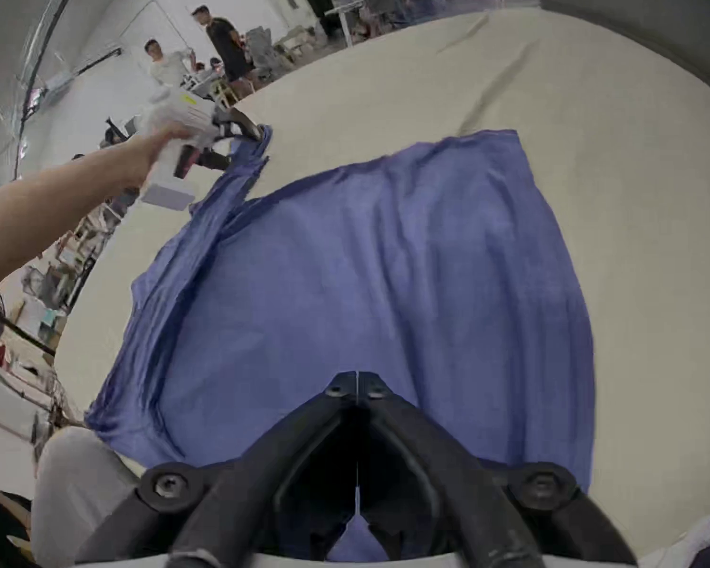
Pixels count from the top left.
### Estimate the camera's range to the spot at 471,74. No need to be exact.
13 inches

### I want to know how far the spot at 282,202 is from the camera. No need to be exact.
12 inches

### What's the depth to the spot at 340,268? No need to be exact.
9 inches

